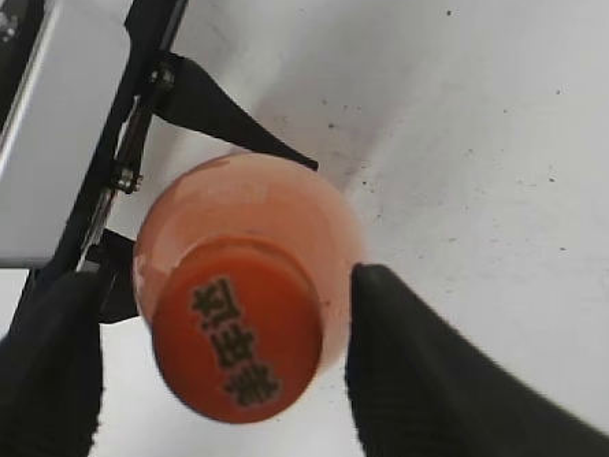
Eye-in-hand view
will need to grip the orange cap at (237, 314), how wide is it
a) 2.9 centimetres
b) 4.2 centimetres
a)

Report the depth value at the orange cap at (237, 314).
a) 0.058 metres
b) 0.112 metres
b)

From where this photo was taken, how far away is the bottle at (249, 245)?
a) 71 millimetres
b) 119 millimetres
b)

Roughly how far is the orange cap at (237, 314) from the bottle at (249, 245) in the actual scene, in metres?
0.013 metres

